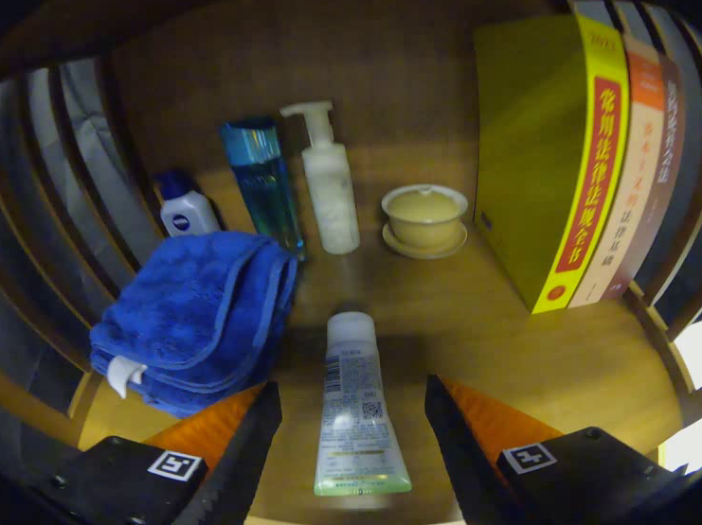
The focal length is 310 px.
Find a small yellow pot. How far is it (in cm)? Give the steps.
Position in the image: (424, 208)
Edge pixels: (389, 217), (459, 217)
Size in the image = 459 - 389 = 70 px
Physical size: about 6.6 cm
Depth = focal length * physical size / size in the image = 310 * 6.6 / 70 = 29.2 cm
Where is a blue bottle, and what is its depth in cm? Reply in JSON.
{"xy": [248, 134], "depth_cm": 23.3}
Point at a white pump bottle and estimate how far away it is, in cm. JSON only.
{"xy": [328, 170], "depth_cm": 27.9}
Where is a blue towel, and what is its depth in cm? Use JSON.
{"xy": [193, 322], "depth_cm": 19.3}
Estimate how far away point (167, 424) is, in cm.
19.0
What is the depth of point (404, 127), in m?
0.288
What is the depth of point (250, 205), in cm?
28.5
